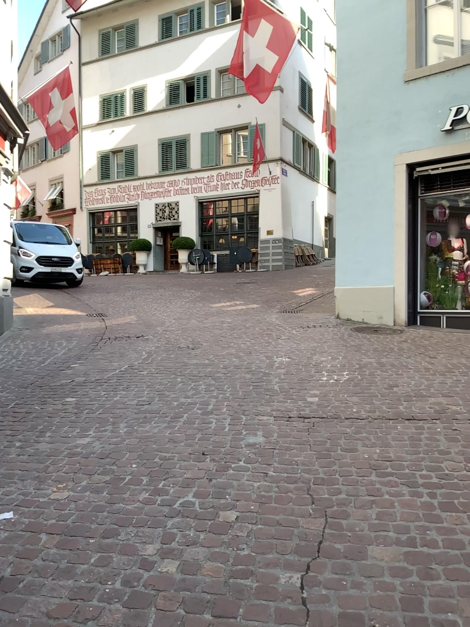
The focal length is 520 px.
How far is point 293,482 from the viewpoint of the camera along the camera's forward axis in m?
2.82

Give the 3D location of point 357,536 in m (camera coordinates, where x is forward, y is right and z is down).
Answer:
(2.31, 0.54, 0.99)

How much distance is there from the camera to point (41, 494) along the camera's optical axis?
2.81m

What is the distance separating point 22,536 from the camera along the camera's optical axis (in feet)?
7.99

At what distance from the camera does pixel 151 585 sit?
205 centimetres

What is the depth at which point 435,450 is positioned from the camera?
3117 mm

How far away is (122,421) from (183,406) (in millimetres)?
528

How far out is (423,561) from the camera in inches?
83.6

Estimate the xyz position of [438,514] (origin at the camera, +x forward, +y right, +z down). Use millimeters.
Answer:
(2443, 947, 949)

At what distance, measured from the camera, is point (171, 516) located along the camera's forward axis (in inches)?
99.6

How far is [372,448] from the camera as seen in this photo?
319cm

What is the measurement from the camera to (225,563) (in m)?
2.16

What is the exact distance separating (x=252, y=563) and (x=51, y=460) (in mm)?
1645

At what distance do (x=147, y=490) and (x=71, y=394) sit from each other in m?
2.14

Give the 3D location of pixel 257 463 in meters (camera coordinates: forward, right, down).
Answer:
(3.09, 0.12, 0.90)

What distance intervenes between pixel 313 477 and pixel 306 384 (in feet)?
5.95
